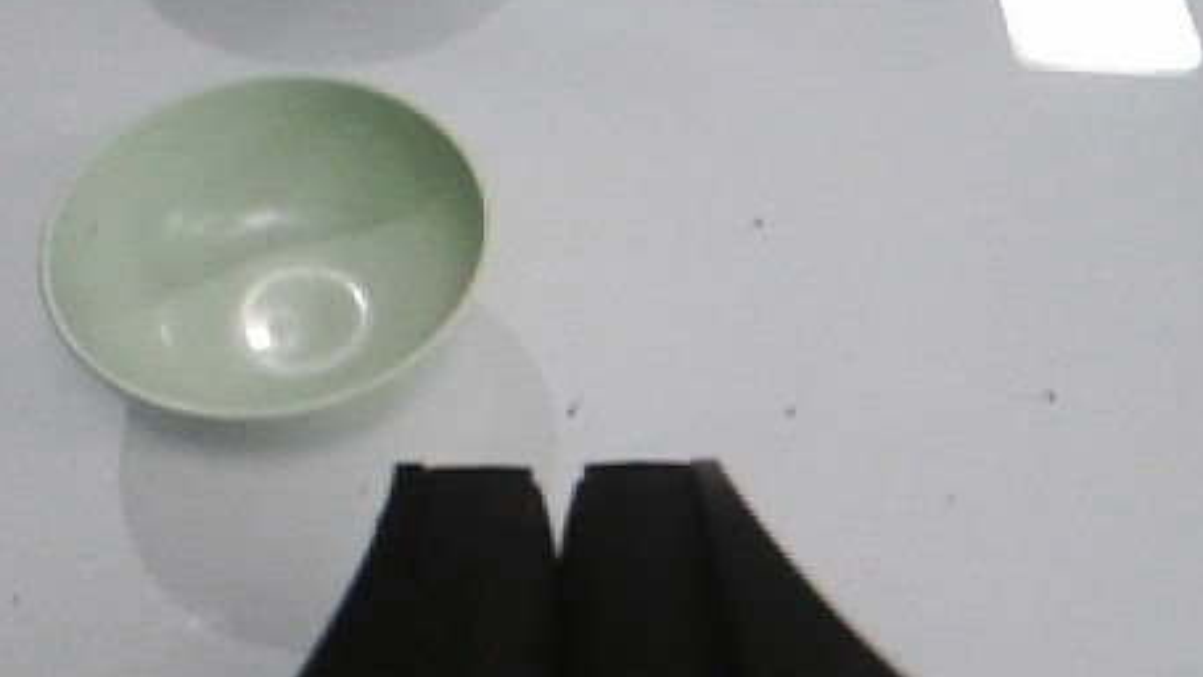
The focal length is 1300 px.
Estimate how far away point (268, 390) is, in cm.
42.8
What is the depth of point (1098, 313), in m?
0.455
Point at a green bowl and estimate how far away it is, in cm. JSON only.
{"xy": [268, 247], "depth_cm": 46.7}
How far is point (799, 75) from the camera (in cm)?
52.6
